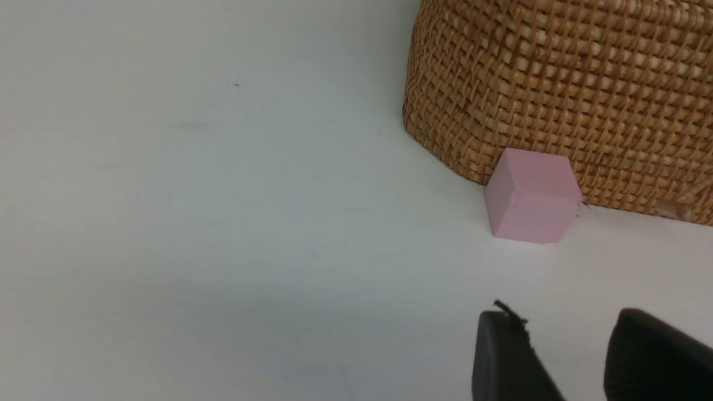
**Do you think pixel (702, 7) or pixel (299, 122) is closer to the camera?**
pixel (702, 7)

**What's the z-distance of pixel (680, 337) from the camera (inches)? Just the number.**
3.8

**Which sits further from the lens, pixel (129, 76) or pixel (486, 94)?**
pixel (129, 76)

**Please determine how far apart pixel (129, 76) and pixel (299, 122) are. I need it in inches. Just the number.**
4.3

